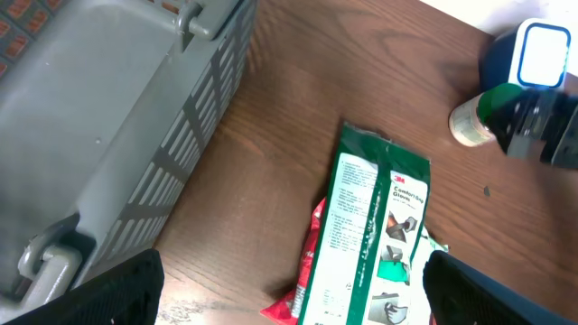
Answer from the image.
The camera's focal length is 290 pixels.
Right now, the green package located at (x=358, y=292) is 27 cm from the gripper tips.
